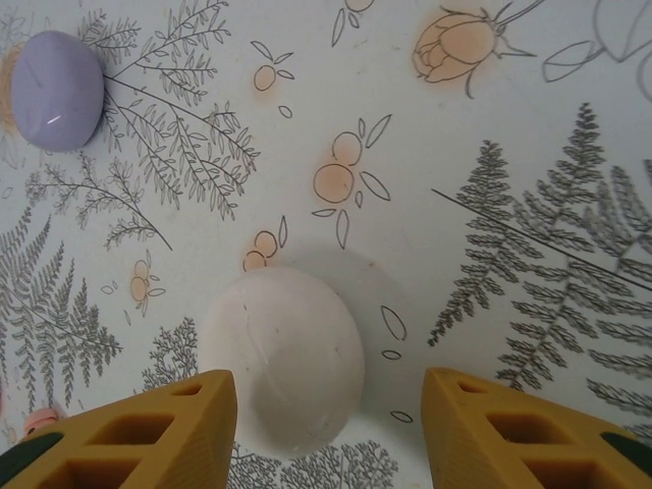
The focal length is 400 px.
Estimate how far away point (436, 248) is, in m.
0.10
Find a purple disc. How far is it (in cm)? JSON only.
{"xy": [57, 82], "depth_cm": 15.5}
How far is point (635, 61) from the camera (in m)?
0.08
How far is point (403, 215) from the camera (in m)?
0.10
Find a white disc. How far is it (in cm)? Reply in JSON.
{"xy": [279, 330], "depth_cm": 9.7}
